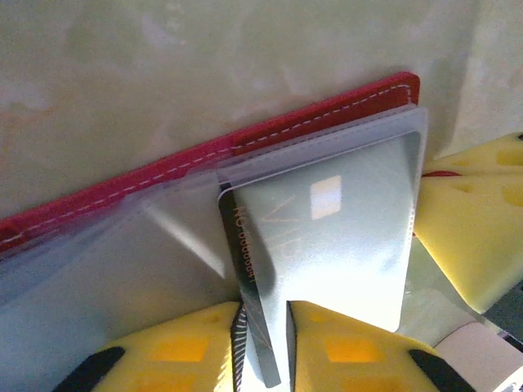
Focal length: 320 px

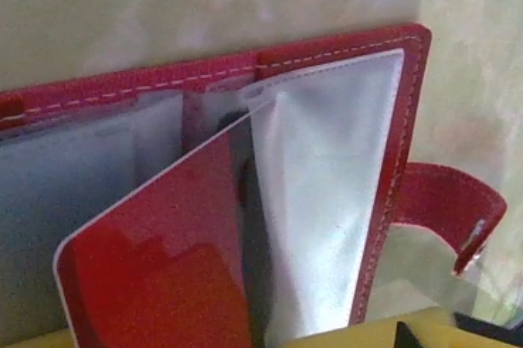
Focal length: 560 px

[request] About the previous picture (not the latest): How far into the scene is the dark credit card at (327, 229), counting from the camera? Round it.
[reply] 8 centimetres
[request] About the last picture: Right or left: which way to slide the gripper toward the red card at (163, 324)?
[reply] left
